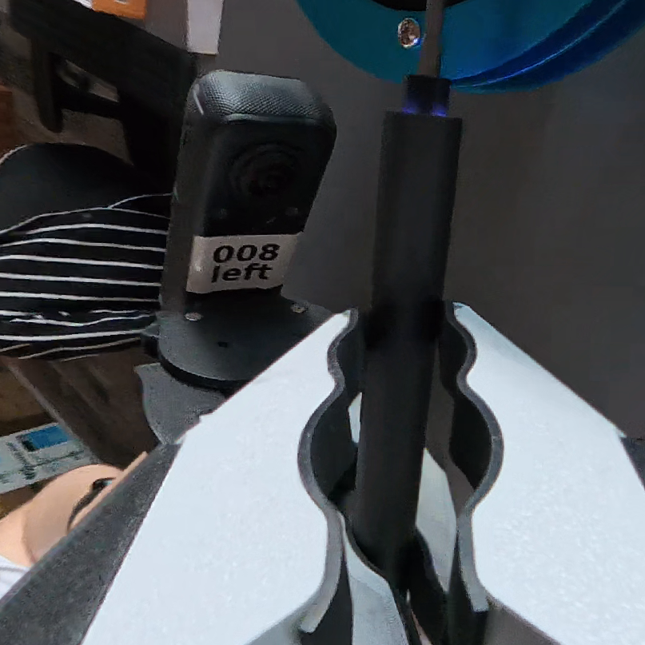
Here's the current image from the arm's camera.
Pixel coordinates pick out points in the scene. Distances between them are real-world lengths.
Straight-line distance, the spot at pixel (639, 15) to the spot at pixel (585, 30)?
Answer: 1.4 cm
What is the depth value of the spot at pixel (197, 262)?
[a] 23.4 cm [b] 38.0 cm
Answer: a
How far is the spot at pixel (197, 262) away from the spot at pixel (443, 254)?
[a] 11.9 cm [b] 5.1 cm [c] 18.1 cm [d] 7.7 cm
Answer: a
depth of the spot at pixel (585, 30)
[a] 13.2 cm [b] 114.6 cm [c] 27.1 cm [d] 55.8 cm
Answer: a
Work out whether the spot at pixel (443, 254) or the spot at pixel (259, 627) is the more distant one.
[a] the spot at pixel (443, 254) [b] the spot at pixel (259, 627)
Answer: a
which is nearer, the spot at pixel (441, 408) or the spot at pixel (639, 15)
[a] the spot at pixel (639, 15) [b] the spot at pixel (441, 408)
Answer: a
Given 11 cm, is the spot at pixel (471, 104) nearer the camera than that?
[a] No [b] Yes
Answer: a
